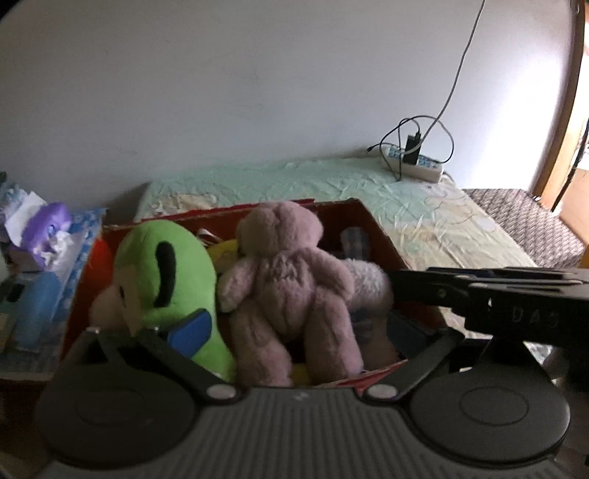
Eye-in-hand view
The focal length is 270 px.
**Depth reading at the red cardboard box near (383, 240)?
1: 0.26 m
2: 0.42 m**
1

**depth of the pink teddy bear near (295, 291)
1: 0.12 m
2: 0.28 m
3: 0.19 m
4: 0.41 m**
3

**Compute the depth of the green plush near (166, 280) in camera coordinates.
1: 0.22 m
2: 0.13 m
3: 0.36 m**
2

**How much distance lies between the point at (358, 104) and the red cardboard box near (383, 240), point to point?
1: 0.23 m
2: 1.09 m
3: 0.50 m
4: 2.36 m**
3

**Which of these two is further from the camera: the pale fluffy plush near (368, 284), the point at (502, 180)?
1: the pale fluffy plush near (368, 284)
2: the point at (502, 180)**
2

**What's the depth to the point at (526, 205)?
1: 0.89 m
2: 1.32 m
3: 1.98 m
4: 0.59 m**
1

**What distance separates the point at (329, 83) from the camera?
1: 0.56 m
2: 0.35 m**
1

